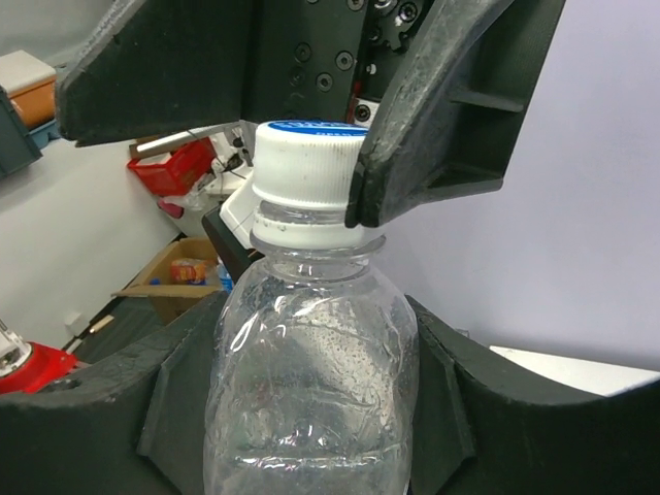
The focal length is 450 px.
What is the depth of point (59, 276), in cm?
220.2
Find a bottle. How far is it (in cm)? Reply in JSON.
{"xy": [311, 397], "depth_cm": 9.7}
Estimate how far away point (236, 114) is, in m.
0.165
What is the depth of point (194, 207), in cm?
258.5
